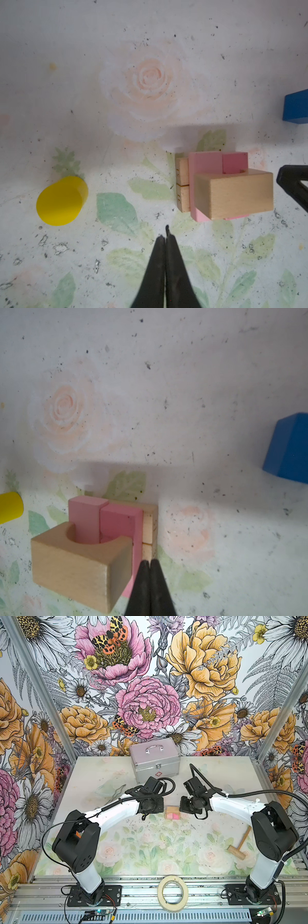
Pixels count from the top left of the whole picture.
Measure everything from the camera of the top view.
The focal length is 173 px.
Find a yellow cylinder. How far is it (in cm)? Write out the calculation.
Location: (61, 199)
Endpoints: (53, 184), (74, 219)
Size in pixels = sqrt((74 - 53)**2 + (219 - 184)**2) = 41 px
Physical size ~ 2.9 cm
Depth = focal length * physical size / size in pixels = 173 * 2.9 / 41 = 12.2 cm
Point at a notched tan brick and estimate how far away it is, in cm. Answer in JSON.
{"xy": [233, 195], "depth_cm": 13.2}
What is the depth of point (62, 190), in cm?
12.8
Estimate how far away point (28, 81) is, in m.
0.147
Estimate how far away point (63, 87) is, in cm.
15.4
